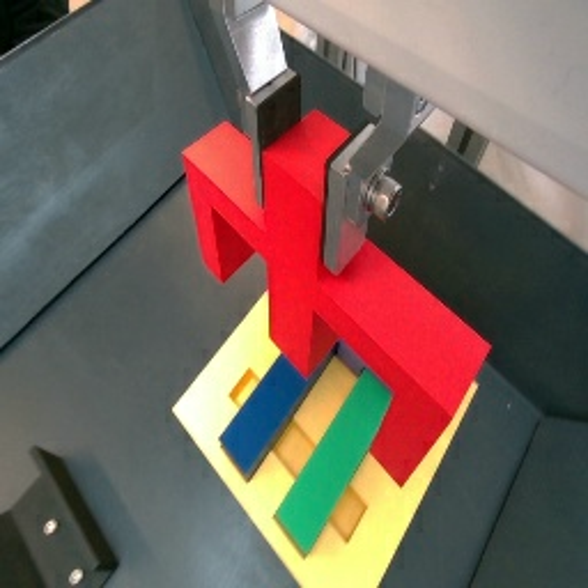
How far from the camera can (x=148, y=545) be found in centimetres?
37.5

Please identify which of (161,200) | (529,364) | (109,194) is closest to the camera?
(529,364)

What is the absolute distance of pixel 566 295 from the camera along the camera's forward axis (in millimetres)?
325

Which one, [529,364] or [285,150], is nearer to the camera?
[285,150]

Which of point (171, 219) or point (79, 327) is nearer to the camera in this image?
point (79, 327)

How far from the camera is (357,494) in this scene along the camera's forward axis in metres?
0.345

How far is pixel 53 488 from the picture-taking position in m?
0.352

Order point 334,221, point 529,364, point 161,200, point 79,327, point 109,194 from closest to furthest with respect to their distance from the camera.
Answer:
point 334,221, point 529,364, point 79,327, point 109,194, point 161,200

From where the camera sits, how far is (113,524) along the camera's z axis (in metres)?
0.382

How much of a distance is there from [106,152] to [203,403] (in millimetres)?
316

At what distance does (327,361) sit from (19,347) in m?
0.397

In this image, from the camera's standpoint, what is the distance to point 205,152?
0.623 ft

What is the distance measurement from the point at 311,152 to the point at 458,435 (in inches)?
14.62

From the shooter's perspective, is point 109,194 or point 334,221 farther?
point 109,194

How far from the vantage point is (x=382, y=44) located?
7.3cm

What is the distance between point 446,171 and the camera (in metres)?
0.365

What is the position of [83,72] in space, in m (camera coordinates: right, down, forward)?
(-0.278, -0.227, 0.485)

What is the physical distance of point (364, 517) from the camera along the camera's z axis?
334 millimetres

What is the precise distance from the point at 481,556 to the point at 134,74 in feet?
2.067

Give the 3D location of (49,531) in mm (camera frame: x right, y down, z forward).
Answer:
(-248, 187, 370)

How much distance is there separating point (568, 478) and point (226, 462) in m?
0.341

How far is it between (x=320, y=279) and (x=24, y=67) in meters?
0.507

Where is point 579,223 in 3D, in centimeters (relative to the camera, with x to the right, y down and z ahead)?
(45.2, -8.1, 54.8)
